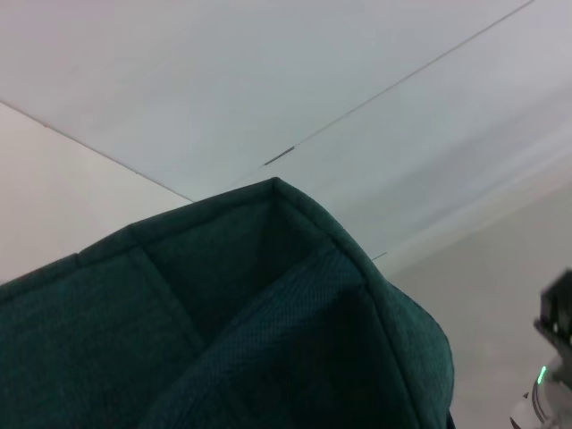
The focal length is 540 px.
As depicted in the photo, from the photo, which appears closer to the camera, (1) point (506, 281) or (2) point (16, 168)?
(2) point (16, 168)

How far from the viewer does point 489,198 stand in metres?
1.252

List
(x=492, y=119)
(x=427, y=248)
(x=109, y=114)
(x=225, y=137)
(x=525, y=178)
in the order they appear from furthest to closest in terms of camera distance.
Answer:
(x=427, y=248) > (x=525, y=178) > (x=492, y=119) > (x=225, y=137) > (x=109, y=114)

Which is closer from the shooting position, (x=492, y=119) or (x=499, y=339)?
(x=492, y=119)

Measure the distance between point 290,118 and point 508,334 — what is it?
3.988ft

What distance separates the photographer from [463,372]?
61.52 inches

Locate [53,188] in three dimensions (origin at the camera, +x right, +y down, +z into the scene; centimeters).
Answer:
(-17.8, -2.3, 43.0)

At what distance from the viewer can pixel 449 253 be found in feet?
5.218

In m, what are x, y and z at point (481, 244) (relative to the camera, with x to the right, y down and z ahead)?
(0.576, 0.079, 1.572)

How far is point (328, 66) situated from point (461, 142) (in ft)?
1.335

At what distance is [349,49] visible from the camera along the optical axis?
1.735ft

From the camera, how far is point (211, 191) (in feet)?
2.236

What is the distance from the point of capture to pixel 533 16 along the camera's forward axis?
607mm

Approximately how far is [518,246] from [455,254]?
171 mm

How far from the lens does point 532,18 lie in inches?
24.01

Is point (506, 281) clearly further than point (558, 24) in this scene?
Yes

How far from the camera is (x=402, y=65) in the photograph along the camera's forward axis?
0.591 metres

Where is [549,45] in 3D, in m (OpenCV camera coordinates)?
(0.334, -0.214, 0.684)

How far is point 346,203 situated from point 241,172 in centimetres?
28.6

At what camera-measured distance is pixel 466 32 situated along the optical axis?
0.584 metres

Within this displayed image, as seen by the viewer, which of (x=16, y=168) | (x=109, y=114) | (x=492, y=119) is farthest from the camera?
(x=492, y=119)

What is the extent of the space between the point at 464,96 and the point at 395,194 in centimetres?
27.5

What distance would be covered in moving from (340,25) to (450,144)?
42.4cm
